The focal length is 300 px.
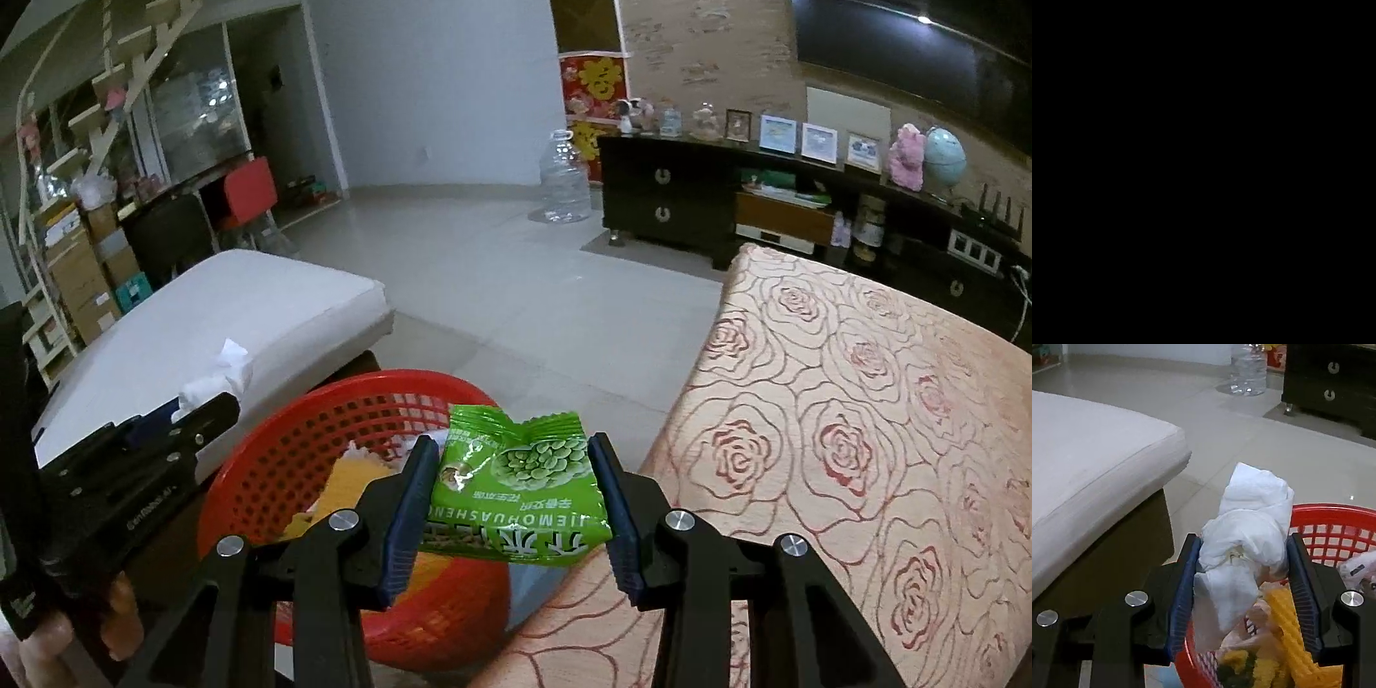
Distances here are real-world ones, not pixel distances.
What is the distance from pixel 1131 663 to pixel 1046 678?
21 mm

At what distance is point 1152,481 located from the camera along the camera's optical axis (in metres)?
0.425

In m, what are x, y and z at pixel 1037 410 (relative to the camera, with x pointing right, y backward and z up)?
(-0.334, -0.499, 0.191)

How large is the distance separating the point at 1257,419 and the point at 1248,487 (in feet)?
4.689

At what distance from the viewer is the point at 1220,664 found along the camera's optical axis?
0.204 metres

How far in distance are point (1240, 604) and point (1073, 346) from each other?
3.640 meters

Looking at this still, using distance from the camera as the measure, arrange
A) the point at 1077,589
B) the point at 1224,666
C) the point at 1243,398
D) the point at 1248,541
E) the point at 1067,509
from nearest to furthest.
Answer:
the point at 1248,541
the point at 1224,666
the point at 1067,509
the point at 1077,589
the point at 1243,398

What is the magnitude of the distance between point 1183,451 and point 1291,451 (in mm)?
862

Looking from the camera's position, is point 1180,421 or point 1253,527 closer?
point 1253,527

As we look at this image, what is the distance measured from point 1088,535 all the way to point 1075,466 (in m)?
0.089

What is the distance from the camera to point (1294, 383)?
4.380 ft

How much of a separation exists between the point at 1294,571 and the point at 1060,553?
11.43 inches

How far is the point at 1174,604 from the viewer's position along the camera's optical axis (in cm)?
8.5

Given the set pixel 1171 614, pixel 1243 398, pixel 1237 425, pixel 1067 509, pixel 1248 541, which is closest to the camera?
pixel 1171 614

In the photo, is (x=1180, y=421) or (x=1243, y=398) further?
(x=1243, y=398)

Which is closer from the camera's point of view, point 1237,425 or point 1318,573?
point 1318,573

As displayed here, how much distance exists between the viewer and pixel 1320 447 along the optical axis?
122.5 cm

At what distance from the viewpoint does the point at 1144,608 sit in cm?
8.0

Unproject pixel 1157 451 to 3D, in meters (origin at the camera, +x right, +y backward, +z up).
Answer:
(-0.067, -0.419, 0.090)

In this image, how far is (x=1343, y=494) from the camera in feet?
3.214

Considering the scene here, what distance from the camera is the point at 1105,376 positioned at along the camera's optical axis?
222.3cm

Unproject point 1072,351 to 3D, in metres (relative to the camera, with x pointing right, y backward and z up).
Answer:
(-1.583, -2.855, 1.805)

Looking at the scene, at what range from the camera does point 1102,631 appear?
71 millimetres
